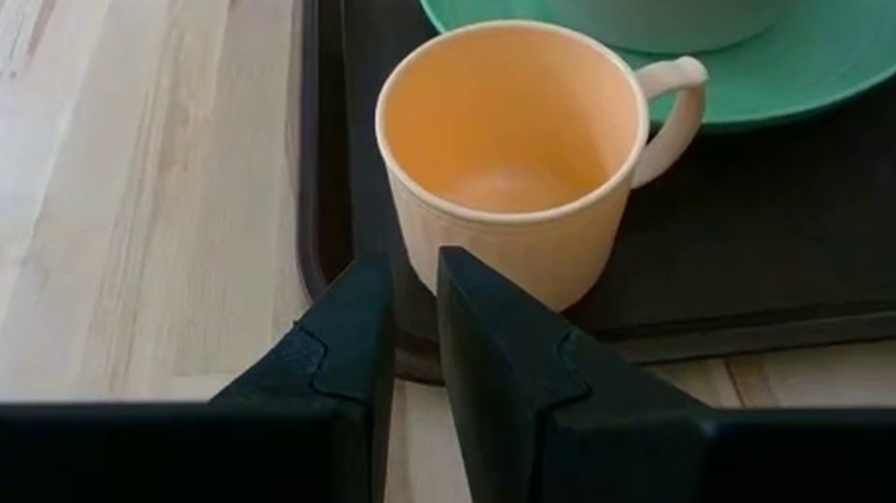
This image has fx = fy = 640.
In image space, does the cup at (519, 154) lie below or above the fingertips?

above

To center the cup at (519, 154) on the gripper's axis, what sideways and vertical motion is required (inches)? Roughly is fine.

2 inches to the right, 1 inch down

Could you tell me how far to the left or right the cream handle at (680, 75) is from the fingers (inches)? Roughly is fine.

4 inches to the right

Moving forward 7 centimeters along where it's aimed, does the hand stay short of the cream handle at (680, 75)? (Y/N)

Y

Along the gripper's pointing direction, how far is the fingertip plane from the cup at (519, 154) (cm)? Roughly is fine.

15 centimeters

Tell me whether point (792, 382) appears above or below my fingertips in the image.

below

